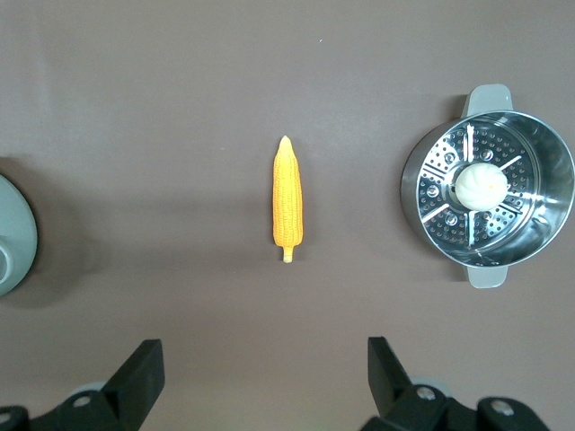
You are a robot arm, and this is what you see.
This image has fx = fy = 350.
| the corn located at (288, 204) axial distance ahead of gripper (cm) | 38.8 |
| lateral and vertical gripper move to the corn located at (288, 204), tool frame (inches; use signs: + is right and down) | (+0.5, -1.4) |
